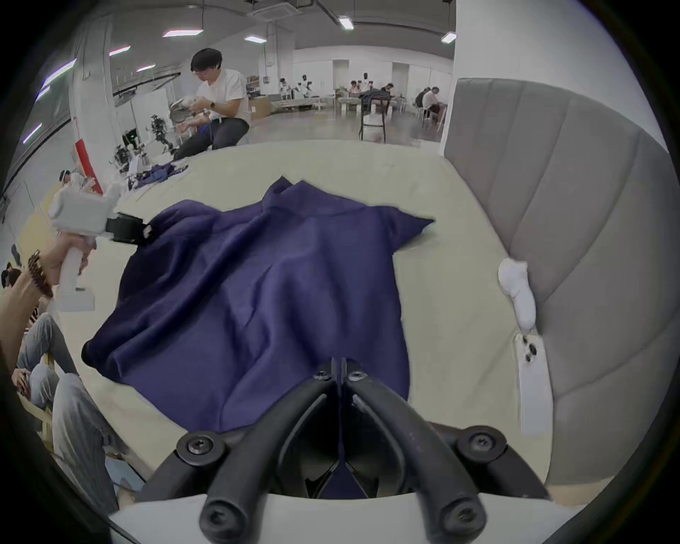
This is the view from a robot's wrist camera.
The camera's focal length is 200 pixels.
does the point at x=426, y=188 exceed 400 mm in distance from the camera yes
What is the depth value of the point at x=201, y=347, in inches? 8.0
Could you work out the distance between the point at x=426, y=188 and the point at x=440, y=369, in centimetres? 46.2
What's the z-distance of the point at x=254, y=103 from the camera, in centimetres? 463.9
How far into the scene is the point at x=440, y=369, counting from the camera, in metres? 0.208
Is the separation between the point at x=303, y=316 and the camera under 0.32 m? yes
